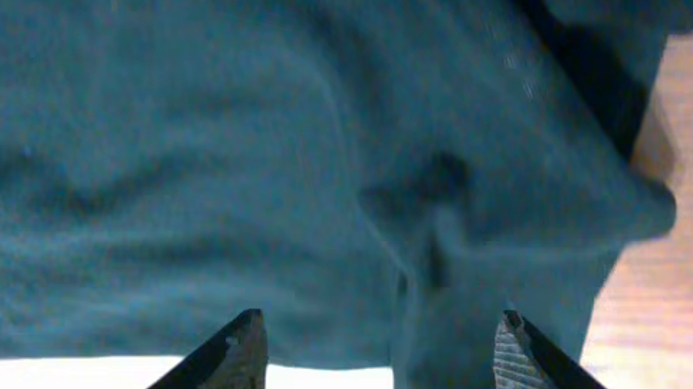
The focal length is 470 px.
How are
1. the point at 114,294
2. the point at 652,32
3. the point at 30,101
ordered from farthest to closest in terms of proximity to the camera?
the point at 114,294 → the point at 30,101 → the point at 652,32

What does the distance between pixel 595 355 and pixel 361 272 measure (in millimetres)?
115

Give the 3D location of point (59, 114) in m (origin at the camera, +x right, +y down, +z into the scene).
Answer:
(-0.098, -0.028, 0.166)

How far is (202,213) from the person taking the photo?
7.31 inches

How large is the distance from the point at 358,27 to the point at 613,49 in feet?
0.231

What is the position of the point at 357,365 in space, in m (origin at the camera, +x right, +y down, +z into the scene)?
(0.006, 0.081, 0.224)

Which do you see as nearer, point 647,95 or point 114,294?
point 647,95

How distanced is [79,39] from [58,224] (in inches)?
3.40

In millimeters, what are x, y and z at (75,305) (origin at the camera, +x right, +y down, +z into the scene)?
(-126, 51, 229)

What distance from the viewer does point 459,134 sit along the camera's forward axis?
14.5 cm

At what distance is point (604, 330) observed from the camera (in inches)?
7.64

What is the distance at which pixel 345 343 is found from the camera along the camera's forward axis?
218mm

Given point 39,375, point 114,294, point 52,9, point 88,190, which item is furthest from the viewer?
point 39,375

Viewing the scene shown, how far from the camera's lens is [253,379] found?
9.6cm

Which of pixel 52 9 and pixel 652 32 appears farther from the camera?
pixel 52 9

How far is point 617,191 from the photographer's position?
0.454 feet

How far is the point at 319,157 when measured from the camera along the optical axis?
0.160 m

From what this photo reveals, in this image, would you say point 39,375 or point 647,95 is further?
point 39,375

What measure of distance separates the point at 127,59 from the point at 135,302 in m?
0.120

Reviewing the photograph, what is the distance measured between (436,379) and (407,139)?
114 mm

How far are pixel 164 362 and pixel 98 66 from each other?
0.174m

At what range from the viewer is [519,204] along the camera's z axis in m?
0.153

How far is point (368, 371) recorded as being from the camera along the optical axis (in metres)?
0.240
